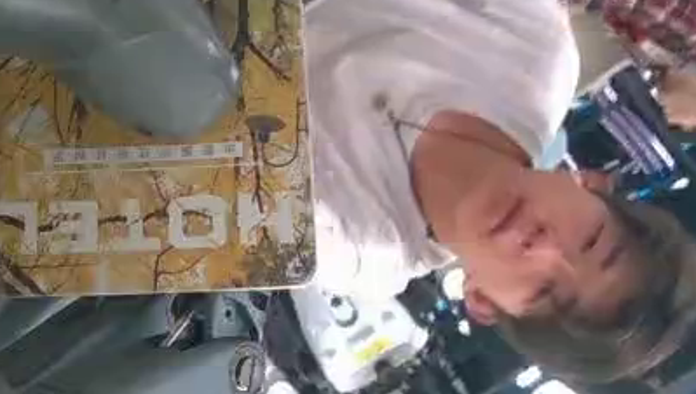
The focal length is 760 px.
- the depth at point [227, 213] in m?
= 0.120
- How far is point [107, 206] from where the picture was taken in m?
= 0.116
- When you look at this picture and think about how far things are from the camera, which would you say is nearer, point [327, 363] or point [241, 121]?
= point [241, 121]
- Which one's further back, point [323, 353] or the card at [164, 224]?
= point [323, 353]
- does point [37, 149] sit further than 0.2m away from the lens
Write 1 for yes and 0 for no.
= 0
- Less than 0.2m from the camera: is that where point [81, 161] is? Write 1 for yes and 0 for no.
= 1
- Can you estimate how far point [323, 353] is from point [37, 149] in m?
= 1.931
